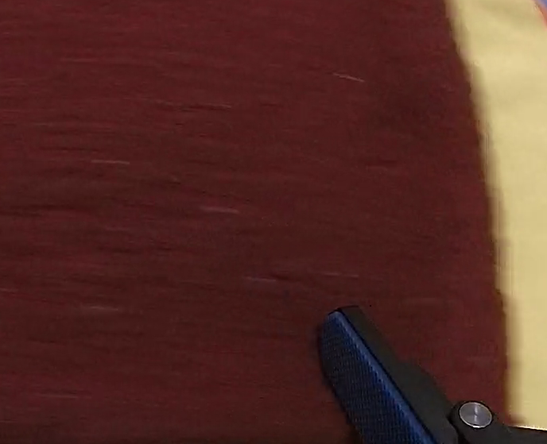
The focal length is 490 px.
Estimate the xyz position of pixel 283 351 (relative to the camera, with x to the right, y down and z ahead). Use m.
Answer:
(0.003, 0.030, 0.115)

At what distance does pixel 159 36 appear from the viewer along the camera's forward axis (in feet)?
0.458

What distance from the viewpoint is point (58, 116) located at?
4.71 inches

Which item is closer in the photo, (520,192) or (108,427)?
(108,427)

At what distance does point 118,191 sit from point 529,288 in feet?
0.482

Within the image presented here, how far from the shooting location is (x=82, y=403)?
0.318 ft

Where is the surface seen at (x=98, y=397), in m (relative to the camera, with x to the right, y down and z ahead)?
(-0.036, 0.039, 0.098)

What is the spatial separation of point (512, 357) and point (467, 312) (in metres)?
0.039

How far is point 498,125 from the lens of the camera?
19.2 cm

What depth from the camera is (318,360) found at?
0.116 metres

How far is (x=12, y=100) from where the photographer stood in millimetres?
117

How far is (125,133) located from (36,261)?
4.2 centimetres

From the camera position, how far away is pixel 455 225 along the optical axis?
0.471ft

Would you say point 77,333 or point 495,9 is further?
point 495,9

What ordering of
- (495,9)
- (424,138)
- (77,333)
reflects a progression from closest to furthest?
1. (77,333)
2. (424,138)
3. (495,9)

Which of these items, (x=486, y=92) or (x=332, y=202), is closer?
(x=332, y=202)

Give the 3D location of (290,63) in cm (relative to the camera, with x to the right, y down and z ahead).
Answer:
(0.7, -4.9, 14.9)

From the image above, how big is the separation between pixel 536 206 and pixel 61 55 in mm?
184

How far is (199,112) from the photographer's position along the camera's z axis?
133 mm

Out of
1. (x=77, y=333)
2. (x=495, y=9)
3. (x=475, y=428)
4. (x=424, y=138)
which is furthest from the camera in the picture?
(x=495, y=9)

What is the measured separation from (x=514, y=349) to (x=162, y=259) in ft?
0.403

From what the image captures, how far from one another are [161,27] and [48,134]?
0.052m

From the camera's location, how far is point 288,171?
0.134m
